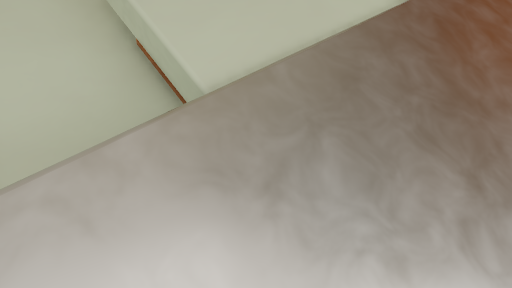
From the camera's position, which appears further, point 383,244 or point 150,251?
point 383,244

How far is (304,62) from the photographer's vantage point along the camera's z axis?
416mm

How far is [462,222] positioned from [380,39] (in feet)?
0.941

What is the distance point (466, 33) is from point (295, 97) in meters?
0.390

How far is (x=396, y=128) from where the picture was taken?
0.394 meters

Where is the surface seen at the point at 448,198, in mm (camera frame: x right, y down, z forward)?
(224, 63, 358)

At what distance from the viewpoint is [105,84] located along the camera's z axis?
503mm

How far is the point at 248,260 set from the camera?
27.4cm

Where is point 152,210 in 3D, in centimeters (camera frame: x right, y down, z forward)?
(-9.3, 6.0, 27.7)

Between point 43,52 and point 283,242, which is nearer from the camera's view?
point 283,242

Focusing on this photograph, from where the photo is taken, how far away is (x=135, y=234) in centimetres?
26.4

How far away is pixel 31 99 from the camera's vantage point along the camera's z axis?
46.2 cm

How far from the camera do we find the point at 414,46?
49.2 centimetres

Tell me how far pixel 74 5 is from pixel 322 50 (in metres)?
0.467

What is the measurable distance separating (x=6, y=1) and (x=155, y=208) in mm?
532

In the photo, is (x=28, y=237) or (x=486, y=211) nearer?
(x=28, y=237)

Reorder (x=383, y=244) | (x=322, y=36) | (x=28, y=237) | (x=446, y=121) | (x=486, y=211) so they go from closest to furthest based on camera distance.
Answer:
(x=28, y=237) < (x=383, y=244) < (x=486, y=211) < (x=446, y=121) < (x=322, y=36)

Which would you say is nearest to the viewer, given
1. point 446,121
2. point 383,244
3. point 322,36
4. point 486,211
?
point 383,244

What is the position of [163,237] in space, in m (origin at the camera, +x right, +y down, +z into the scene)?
(-0.080, 0.081, 0.268)

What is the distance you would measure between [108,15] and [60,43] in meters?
0.105

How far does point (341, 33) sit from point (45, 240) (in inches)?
17.45

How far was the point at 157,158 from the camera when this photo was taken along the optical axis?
0.990ft

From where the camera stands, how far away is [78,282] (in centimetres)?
23.8
